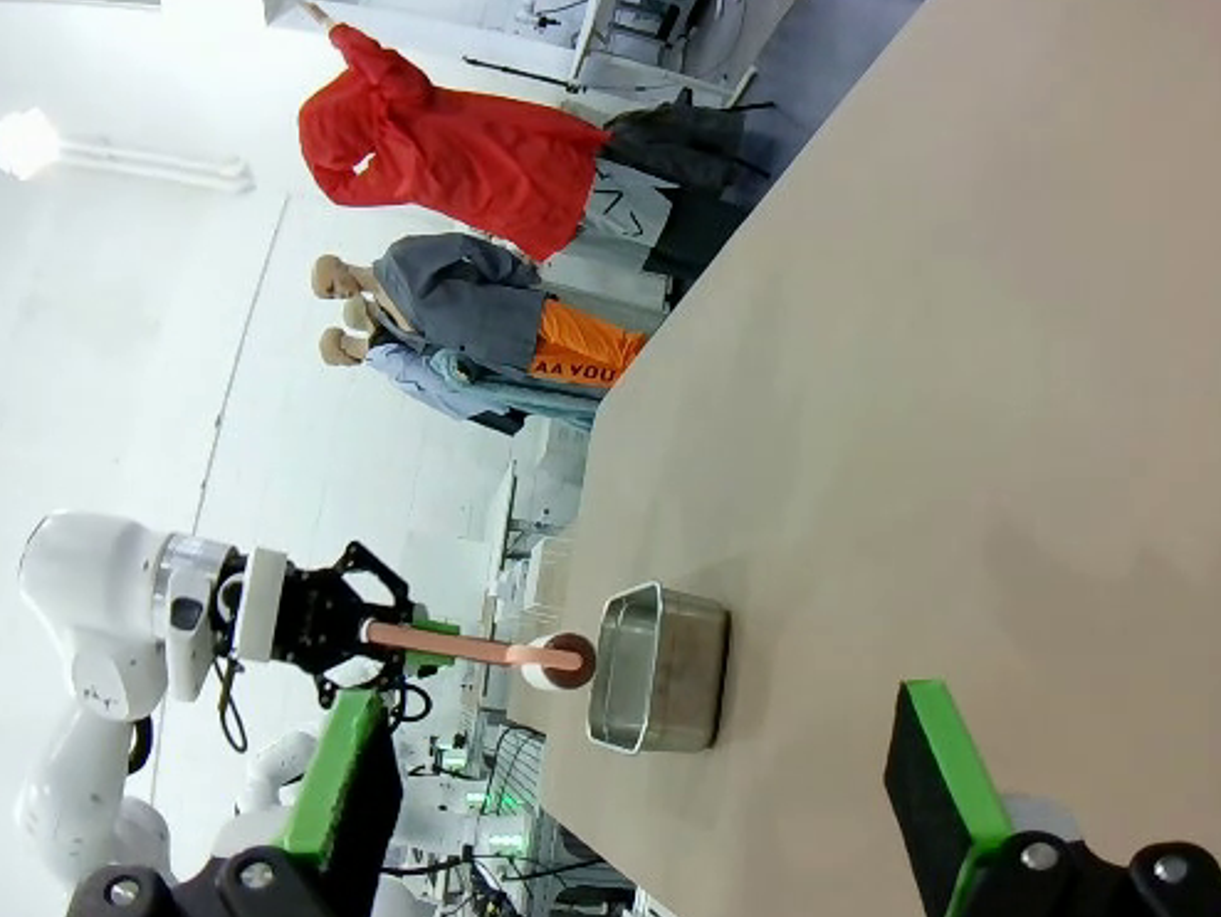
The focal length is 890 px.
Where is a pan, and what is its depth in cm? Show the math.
Location: (661, 666)
Edges: (649, 753), (670, 588)
Apparent size = √((670 − 649)² + (753 − 588)²) = 166 px
Real size ≈ 11.6 cm
Distance from the camera = focal length × real size ÷ apparent size = 890 × 11.6 ÷ 166 = 62.2 cm
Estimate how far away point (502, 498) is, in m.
4.855
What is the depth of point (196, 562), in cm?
57.3
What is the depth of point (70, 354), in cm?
399.6
